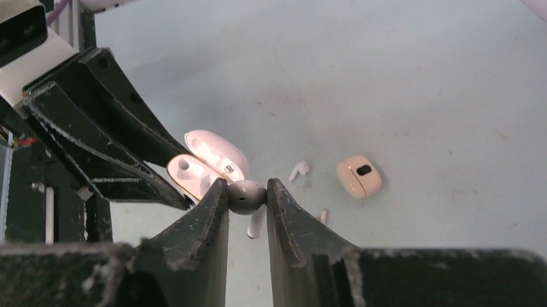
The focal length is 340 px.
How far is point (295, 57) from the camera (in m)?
0.557
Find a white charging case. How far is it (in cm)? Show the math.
Pixel: (217, 160)
Endpoints: (188, 194), (226, 141)
Size in pixels = sqrt((226 - 188)**2 + (194 - 141)**2) = 65 px
Real size ~ 4.1 cm
Depth = focal length * real size / size in pixels = 340 * 4.1 / 65 = 21.4 cm
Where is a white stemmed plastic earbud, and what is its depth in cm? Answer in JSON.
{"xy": [247, 194], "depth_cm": 14.3}
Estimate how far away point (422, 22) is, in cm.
55.5
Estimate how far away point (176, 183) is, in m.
0.219
